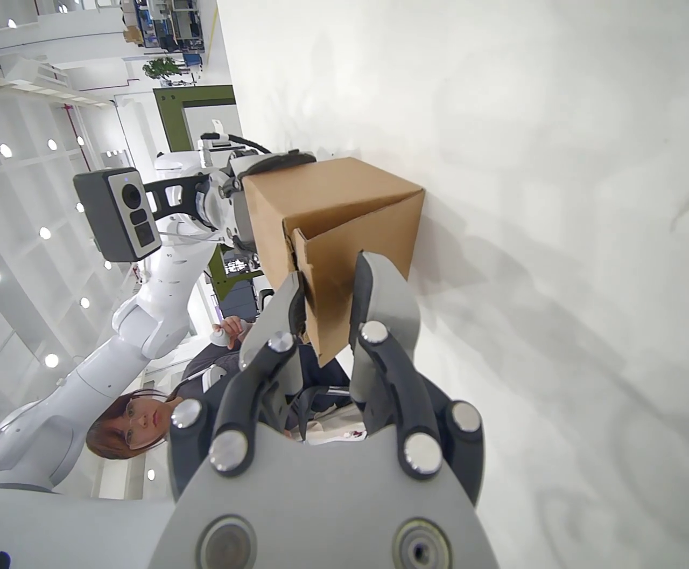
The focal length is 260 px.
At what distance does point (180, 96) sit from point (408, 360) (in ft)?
2.97

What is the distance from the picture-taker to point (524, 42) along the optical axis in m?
0.08

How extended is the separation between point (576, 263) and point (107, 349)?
62.9 cm

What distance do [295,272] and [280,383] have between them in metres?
0.05

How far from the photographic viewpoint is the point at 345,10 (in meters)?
0.15

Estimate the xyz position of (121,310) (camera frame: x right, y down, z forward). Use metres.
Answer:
(-0.401, 0.074, 0.453)

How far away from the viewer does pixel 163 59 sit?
4.30 metres

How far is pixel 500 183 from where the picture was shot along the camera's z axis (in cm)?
10.1

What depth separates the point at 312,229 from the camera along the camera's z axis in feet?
0.40

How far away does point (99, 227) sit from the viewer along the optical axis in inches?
7.14

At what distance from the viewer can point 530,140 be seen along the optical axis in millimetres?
87

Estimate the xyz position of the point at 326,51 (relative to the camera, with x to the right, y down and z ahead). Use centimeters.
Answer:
(-0.9, -16.5, 18.6)

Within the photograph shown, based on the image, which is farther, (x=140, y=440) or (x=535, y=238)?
(x=140, y=440)

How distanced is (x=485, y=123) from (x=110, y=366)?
0.61 metres

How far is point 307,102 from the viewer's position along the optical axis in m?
0.24

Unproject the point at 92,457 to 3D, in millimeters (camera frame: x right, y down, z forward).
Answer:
(-4096, 3128, 3784)

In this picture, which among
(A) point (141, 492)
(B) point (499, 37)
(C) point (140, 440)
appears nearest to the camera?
(B) point (499, 37)

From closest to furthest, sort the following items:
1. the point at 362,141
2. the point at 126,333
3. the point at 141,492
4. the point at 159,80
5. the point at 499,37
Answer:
the point at 499,37
the point at 362,141
the point at 126,333
the point at 141,492
the point at 159,80

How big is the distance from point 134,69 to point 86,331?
5.26 metres

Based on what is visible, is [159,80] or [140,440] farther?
[159,80]

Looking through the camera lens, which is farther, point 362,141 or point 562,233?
point 362,141

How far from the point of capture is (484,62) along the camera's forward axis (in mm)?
92

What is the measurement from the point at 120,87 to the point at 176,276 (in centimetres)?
722.3
